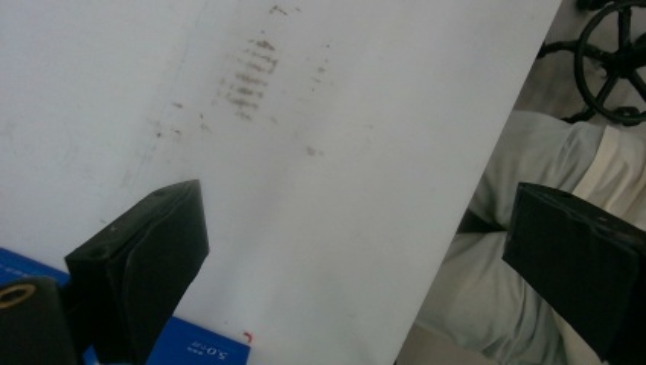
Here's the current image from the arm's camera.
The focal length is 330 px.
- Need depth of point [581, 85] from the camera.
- Looks like 887 mm.
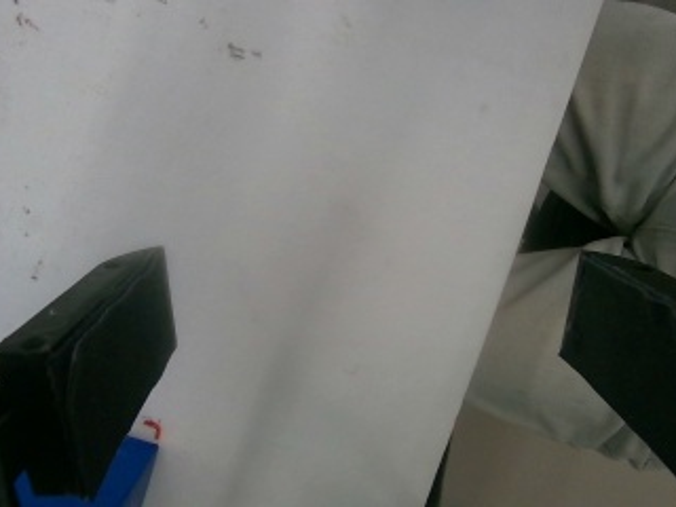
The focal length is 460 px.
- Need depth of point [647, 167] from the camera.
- Looks like 384 mm.
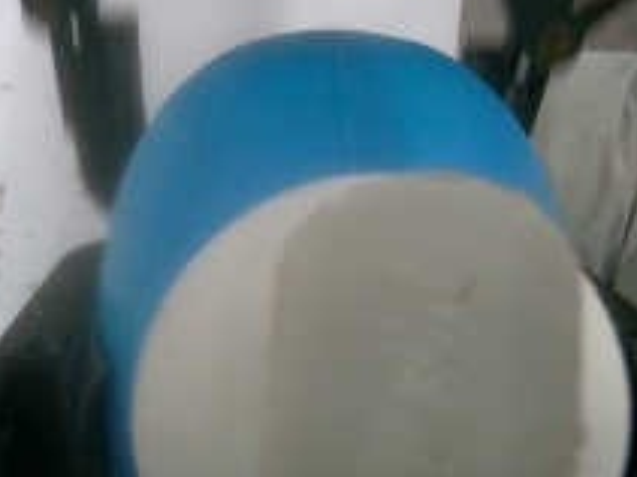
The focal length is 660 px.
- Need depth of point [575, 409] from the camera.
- Looks like 66 mm.
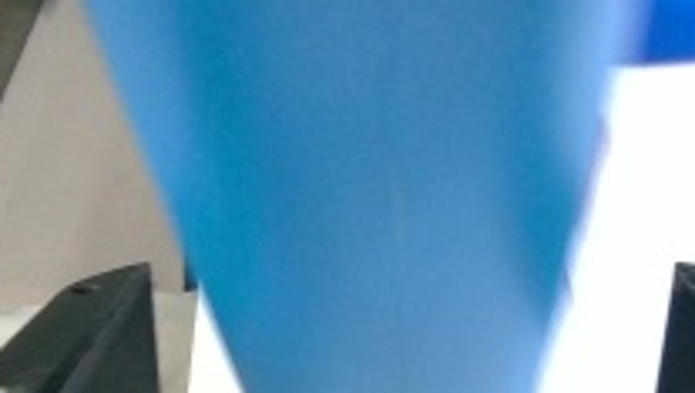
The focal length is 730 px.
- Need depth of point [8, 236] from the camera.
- Looks like 1221 mm.
